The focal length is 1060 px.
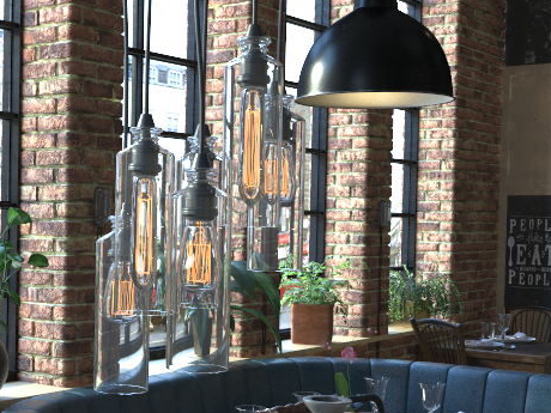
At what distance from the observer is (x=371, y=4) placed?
3.64 m

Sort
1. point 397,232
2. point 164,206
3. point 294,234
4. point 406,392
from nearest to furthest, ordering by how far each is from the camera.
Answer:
1. point 164,206
2. point 294,234
3. point 406,392
4. point 397,232

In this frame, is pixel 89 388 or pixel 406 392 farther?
pixel 406 392

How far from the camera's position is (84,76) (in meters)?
3.90

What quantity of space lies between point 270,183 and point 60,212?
101 inches

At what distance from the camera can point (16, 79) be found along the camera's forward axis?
155 inches

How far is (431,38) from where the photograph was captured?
3580 millimetres

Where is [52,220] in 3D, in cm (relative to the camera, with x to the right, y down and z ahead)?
(-83, 5, 386)

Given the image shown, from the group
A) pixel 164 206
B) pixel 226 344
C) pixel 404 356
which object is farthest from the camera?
pixel 404 356

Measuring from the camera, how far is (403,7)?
22.9 feet

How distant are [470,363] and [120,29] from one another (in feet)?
10.6

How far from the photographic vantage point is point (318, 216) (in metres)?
6.04

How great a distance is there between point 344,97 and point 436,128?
3.19 meters

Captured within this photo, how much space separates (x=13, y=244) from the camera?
394cm

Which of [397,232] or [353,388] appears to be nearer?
[353,388]

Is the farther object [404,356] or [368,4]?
[404,356]

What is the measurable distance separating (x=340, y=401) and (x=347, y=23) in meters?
2.29

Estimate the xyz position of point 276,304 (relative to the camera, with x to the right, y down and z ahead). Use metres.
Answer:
(0.00, 0.44, 4.76)

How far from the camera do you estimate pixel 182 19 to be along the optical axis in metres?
4.93

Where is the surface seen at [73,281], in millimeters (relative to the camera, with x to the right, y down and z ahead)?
(-741, 278, 3847)

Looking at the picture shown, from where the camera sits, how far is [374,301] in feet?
19.7

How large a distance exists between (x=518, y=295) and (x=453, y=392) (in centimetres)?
297

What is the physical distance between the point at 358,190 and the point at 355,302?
24.0 inches
